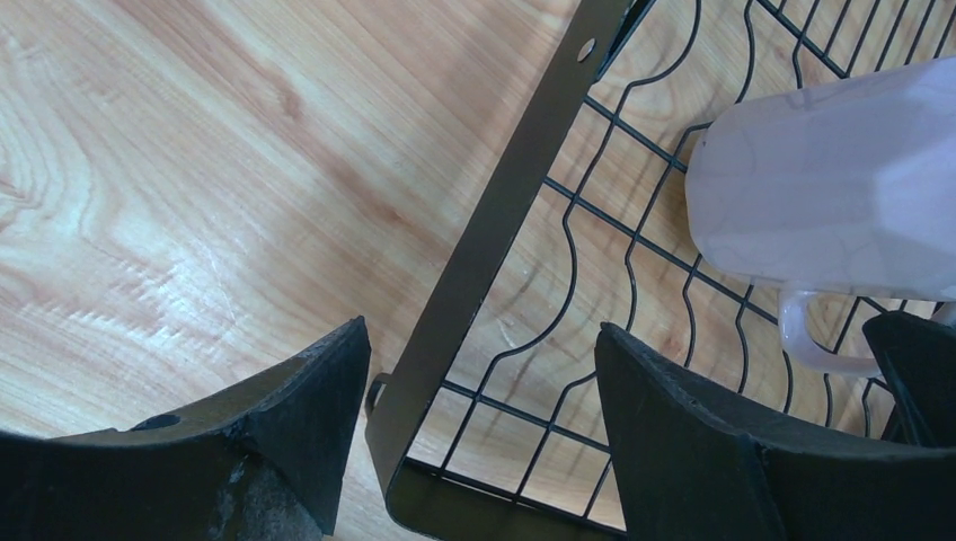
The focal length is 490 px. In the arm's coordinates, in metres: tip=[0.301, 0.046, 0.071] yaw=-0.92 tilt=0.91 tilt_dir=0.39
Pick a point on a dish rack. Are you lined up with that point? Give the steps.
Dish rack: at (575, 256)
Spot straight below the gripper: (469, 326)
Gap right in the image ≈ 0.066 m
Gap up in the image ≈ 0.024 m
Image right, in the arm's axes = (cos(yaw), sin(yaw)) = (cos(-0.92), sin(-0.92)) = (0.606, -0.796)
Image up, in the arm's axes = (-sin(yaw), cos(yaw)) = (0.796, 0.606)
Move = gap right × image right + gap up × image up = 0.066 × (0.606, -0.796) + 0.024 × (0.796, 0.606) = (0.059, -0.038) m
Goal = tip + move = (0.301, 0.046) + (0.059, -0.038) = (0.360, 0.008) m
Distance to move = √(0.059² + (-0.038)²) = 0.070 m
Lined up (within 0.02 m)? 0.070 ≥ 0.02, so no
